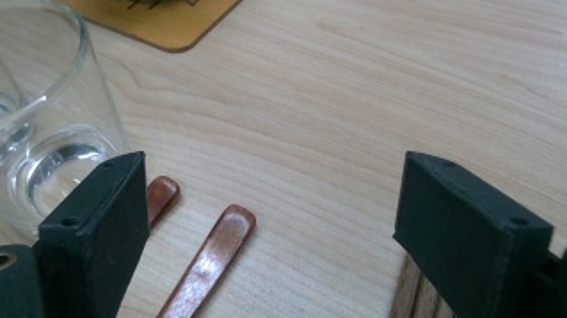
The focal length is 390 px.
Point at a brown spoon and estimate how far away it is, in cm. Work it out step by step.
Pixel: (235, 226)
Edges: (180, 281), (203, 297)
Span in the image = sqrt((203 - 180)^2 + (297 - 281)^2) = 28 px
Real span: about 1.2 cm
Depth = focal length * real span / span in the image = 390 * 1.2 / 28 = 16.7 cm
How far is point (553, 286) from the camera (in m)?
0.063
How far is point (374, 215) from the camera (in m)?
0.178
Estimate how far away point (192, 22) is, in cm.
27.1
